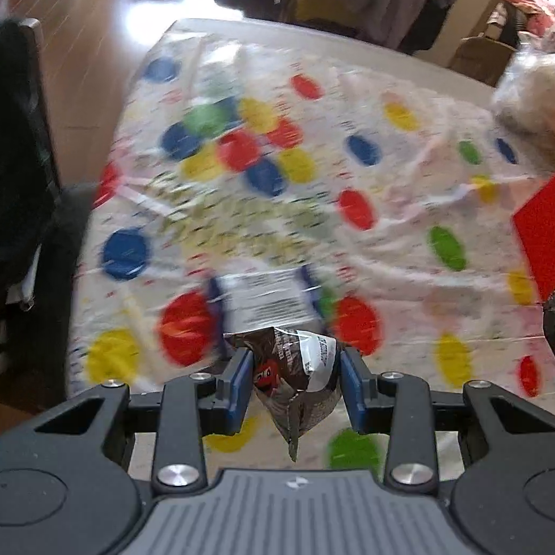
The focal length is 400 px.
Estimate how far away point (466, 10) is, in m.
1.828
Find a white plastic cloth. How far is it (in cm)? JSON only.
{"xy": [251, 158], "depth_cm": 36.4}
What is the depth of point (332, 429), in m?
0.259
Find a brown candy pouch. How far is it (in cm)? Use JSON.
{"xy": [295, 374], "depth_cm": 14.0}
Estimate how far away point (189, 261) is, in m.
0.293
